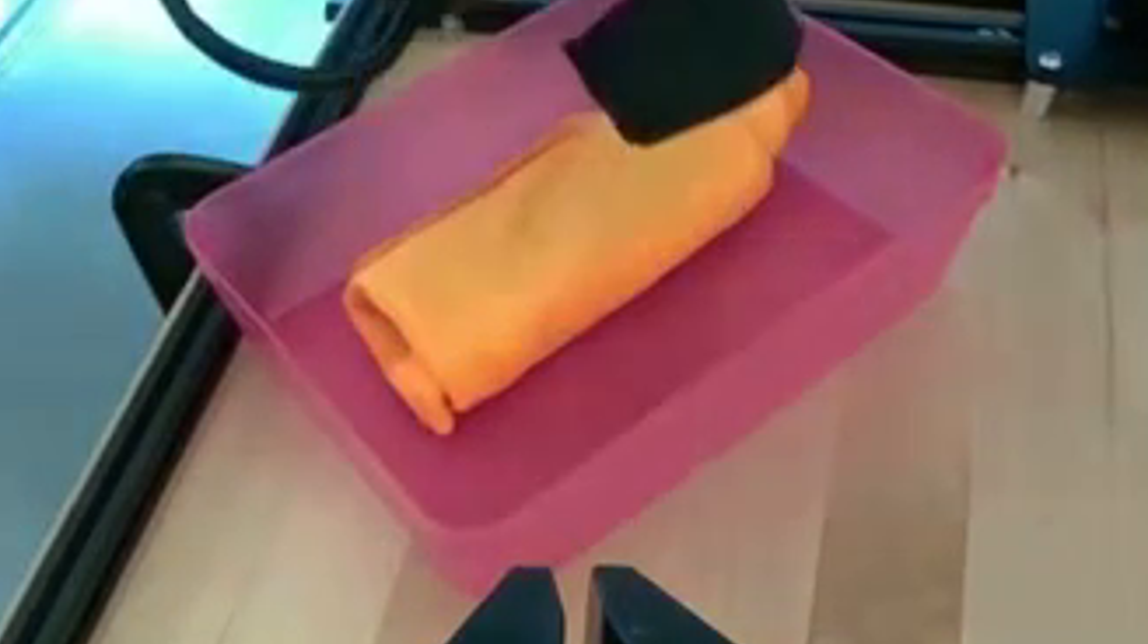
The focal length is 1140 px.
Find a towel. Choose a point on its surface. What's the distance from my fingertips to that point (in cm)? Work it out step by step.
Where the fingertips would meet: at (581, 631), depth: about 11.0 cm
Towel: at (470, 299), depth: about 40.6 cm
Forward = object depth - fingertip depth = 40.6 - 11.0 = 29.6 cm
Right of the fingertips: about -1.2 cm
Down from the fingertips: about -6.7 cm
Total distance = sqrt(forward^2 + right^2 + down^2) = sqrt(29.6^2 + (-1.2)^2 + (-6.7)^2) = 30.4 cm
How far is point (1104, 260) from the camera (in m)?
0.447
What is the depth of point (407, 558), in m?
0.405
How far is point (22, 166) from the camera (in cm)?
190.2
